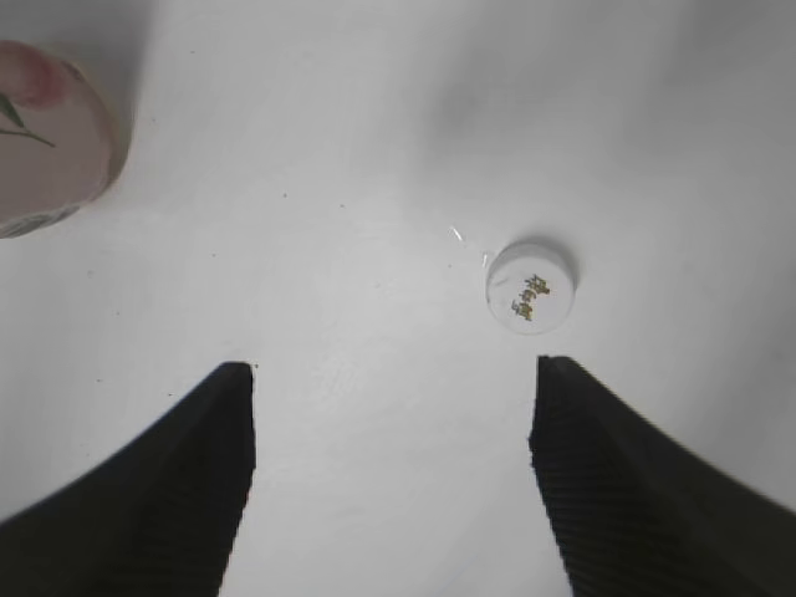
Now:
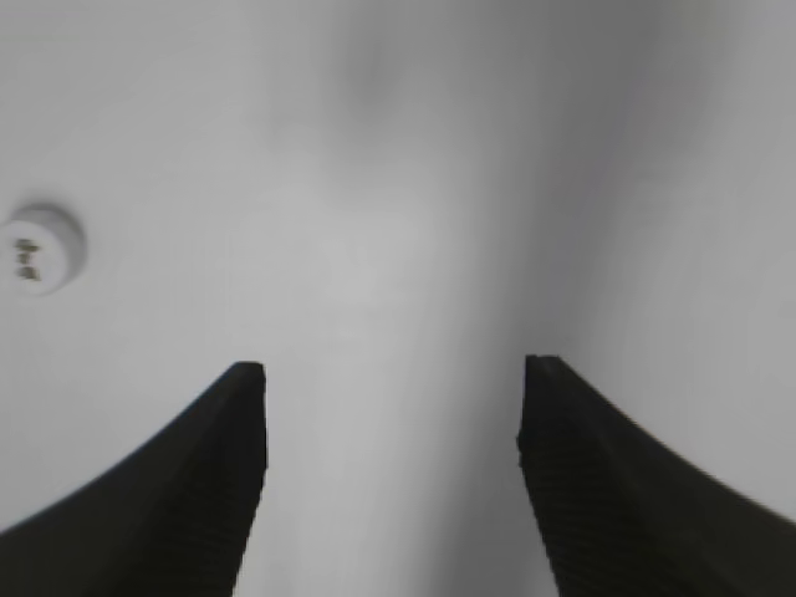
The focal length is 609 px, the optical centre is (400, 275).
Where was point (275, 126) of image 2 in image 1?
out of view
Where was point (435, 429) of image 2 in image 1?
out of view
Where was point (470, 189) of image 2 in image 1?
out of view
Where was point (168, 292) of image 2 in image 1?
hidden
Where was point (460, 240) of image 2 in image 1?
out of view
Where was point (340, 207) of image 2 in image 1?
out of view
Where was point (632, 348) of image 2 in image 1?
out of view
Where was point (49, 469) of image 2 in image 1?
[346, 485]
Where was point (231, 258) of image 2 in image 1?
[672, 381]
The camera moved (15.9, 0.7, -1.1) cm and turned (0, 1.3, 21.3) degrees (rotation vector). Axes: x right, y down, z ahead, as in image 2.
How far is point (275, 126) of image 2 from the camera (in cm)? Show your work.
Same point in image 1: out of view, so can't triangulate
Depth by eye ≈ 20.6 cm
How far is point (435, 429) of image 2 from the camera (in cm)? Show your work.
Same point in image 1: out of view, so can't triangulate
Depth by eye ≈ 24.7 cm
